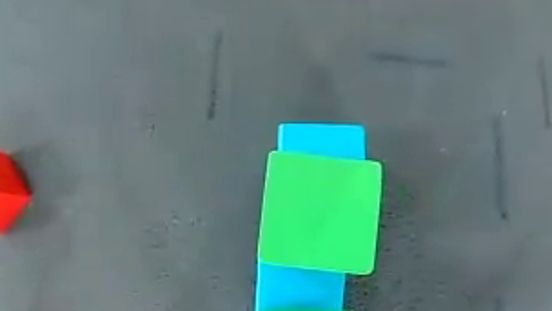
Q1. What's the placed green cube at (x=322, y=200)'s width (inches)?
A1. 1.2

